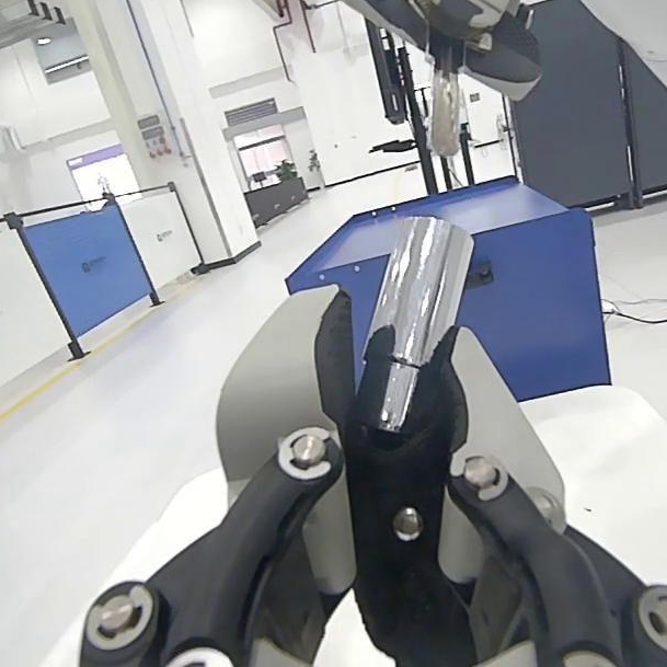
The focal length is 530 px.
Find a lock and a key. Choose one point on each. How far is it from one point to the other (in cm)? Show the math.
Lock: at (409, 325), depth ≈ 12.4 cm
Key: at (447, 102), depth ≈ 13.2 cm
Gap across the image ≈ 5.8 cm
Depth gap = 13.2 − 12.4 = 0.8 cm
Straight-line distance = √(gap across the image² + depth gap²) = √(5.8² + 0.8²) = 5.9 cm
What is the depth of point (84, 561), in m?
1.616
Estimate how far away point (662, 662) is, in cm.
6.6
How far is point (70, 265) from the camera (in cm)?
430.7
